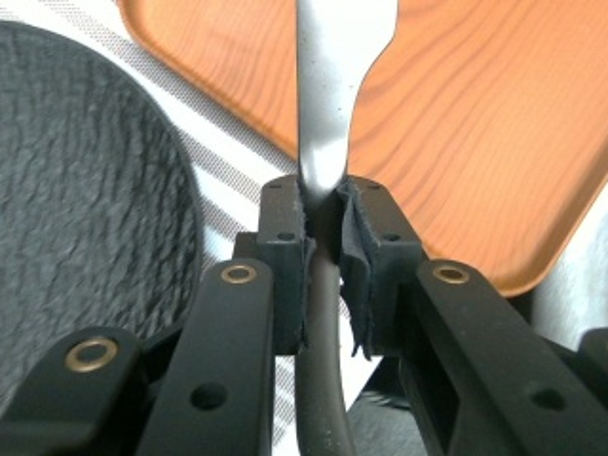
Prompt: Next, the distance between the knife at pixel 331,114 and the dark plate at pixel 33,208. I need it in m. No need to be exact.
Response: ~0.17m

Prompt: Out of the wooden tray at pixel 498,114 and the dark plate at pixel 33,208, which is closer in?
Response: the dark plate

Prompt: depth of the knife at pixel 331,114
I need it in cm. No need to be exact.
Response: ~10cm

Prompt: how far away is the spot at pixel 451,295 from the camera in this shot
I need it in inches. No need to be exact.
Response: ~3in

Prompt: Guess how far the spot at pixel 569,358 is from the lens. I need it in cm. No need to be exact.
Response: ~6cm

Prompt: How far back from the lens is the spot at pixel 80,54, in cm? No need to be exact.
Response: ~19cm

